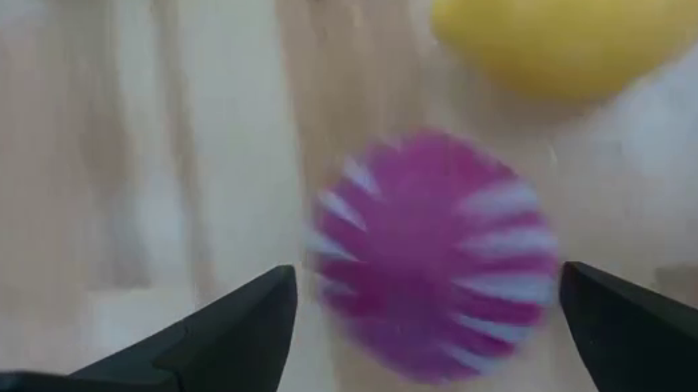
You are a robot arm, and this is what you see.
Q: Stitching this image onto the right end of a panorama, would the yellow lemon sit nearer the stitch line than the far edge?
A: no
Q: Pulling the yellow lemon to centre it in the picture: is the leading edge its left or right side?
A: left
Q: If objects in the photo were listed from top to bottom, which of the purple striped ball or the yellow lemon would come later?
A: the purple striped ball
